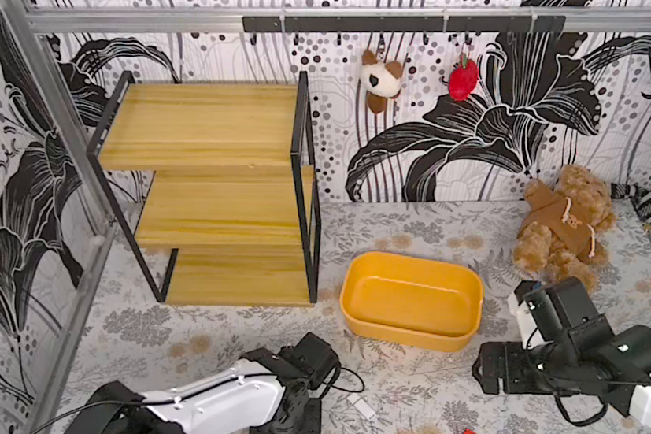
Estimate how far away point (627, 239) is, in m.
1.180
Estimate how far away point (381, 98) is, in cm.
99.1
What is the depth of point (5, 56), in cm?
91.2
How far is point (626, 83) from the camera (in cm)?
106.1
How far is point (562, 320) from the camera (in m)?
0.632
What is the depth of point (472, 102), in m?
1.089
